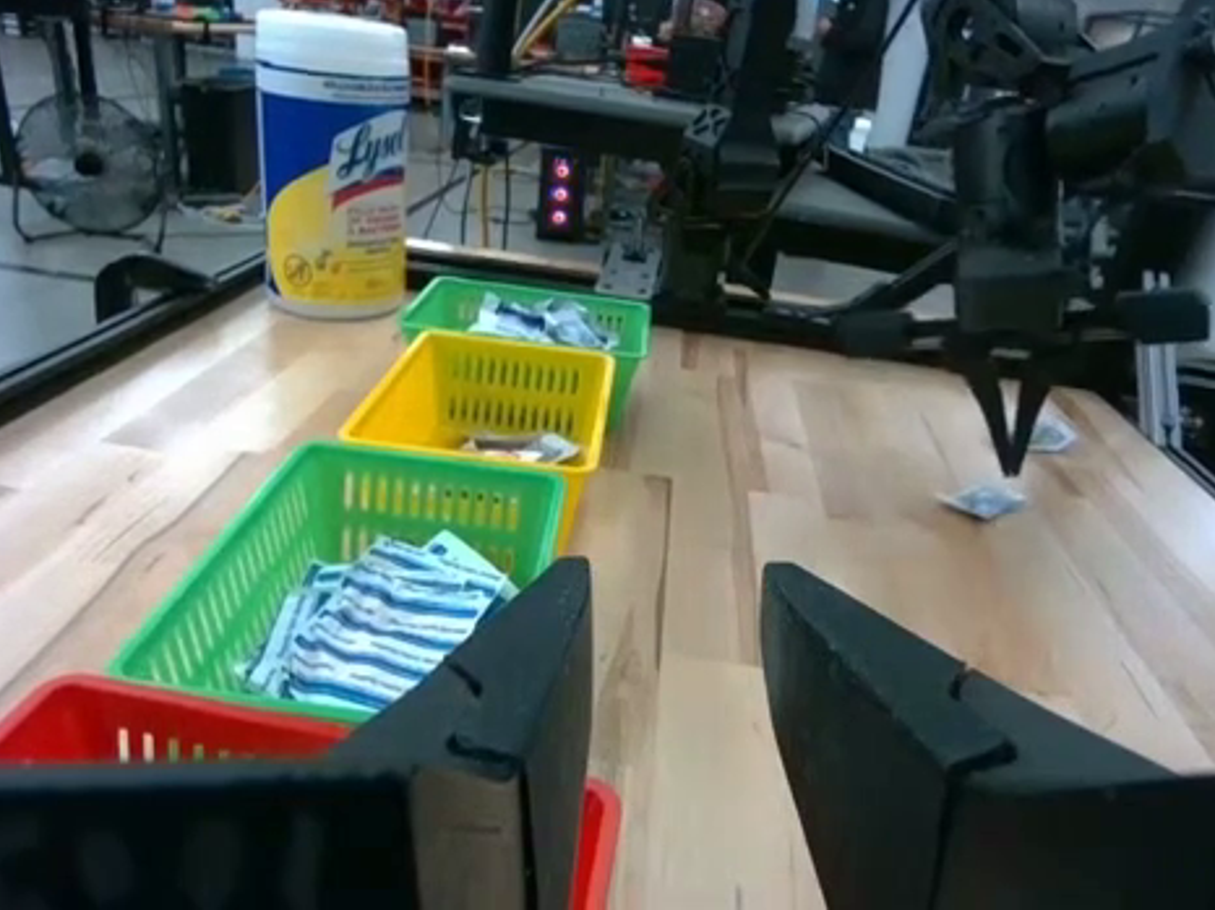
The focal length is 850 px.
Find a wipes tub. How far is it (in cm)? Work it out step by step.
Location: (329, 58)
Endpoints: (262, 164), (405, 164)
Apparent size = 405 − 262 = 143 px
Actual size ≈ 10.4 cm
Depth = focal length × actual size ÷ apparent size = 850 × 10.4 ÷ 143 = 61.8 cm
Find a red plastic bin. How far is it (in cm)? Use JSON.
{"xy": [92, 718], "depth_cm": 22.8}
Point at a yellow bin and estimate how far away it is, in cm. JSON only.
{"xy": [470, 384], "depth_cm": 51.4}
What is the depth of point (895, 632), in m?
0.083
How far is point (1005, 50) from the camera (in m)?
0.430
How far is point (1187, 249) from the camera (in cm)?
68.0
